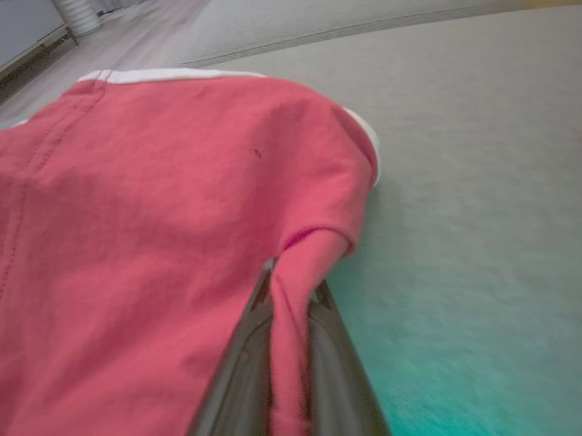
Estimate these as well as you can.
please estimate depth for the garment seen at 141,242
Measure in millimetres. -> 102 mm.
please estimate depth for pixel 457,222
Measure in millimetres. -> 116 mm.
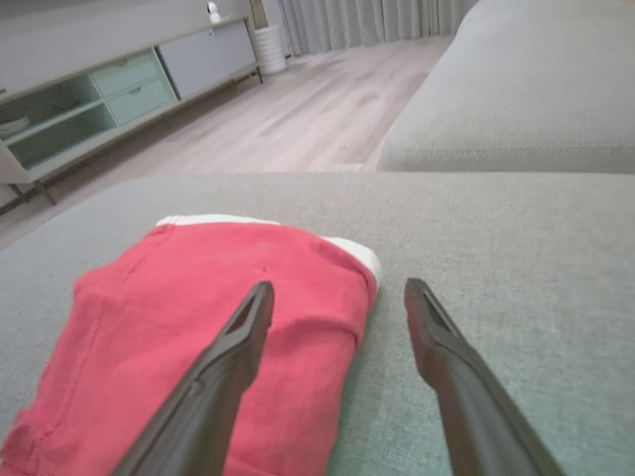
please estimate depth for the low cabinet seen at 75,112
Measure in millimetres. -> 1756 mm.
please estimate depth for the garment seen at 194,330
Measure in millimetres. -> 146 mm.
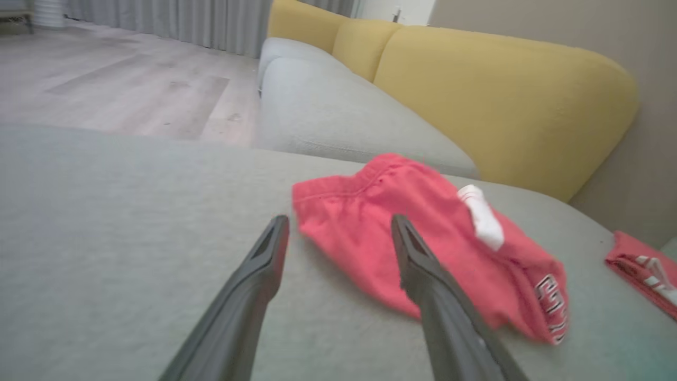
please estimate depth for the yellow backrest seen at 503,95
Measure in millimetres. -> 714 mm.
please estimate depth for the garment seen at 448,233
Measure in millimetres. -> 197 mm.
